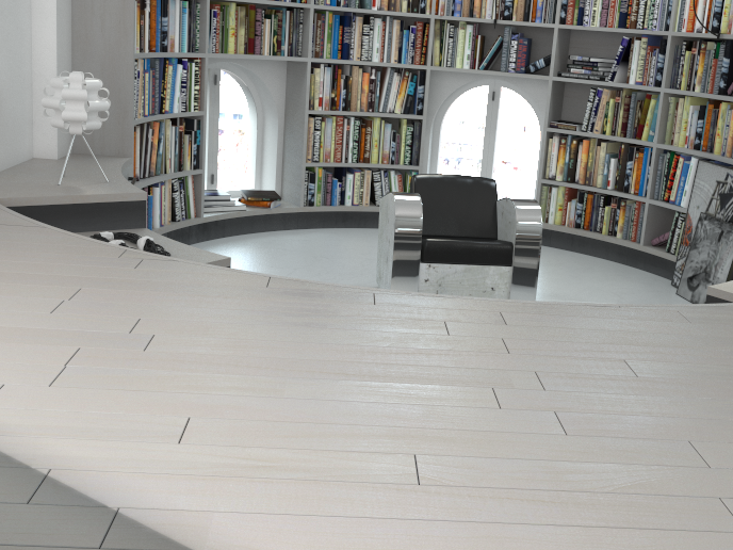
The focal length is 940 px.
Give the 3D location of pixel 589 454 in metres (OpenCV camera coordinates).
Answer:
(0.47, 0.38, 1.97)

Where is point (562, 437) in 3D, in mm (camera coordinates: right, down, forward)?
(425, 352, 2042)

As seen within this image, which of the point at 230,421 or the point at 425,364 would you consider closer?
the point at 230,421

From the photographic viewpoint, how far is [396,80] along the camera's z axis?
718 cm

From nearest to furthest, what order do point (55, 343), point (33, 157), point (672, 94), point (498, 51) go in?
point (55, 343) → point (33, 157) → point (672, 94) → point (498, 51)

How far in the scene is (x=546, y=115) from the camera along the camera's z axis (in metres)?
7.01

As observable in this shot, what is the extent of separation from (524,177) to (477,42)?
2554 cm

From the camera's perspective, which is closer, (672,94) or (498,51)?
(672,94)

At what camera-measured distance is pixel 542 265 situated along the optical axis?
21.6 ft

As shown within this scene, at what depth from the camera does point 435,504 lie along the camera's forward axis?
1721mm

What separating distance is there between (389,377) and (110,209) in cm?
249

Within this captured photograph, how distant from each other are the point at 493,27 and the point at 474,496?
6080 mm

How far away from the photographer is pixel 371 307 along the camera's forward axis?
2.90 metres

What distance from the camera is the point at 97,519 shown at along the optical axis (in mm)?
1608

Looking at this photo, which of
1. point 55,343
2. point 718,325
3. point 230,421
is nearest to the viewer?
point 230,421

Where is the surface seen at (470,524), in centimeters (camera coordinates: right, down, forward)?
(18, 44, 166)

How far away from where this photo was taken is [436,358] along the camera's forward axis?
249 centimetres

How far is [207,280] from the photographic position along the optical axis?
10.1ft

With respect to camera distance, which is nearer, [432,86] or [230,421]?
[230,421]

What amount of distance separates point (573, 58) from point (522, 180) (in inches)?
1009

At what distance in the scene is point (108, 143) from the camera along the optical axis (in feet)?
18.1

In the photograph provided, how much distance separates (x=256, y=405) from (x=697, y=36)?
16.4ft

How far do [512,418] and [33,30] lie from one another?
13.0 feet
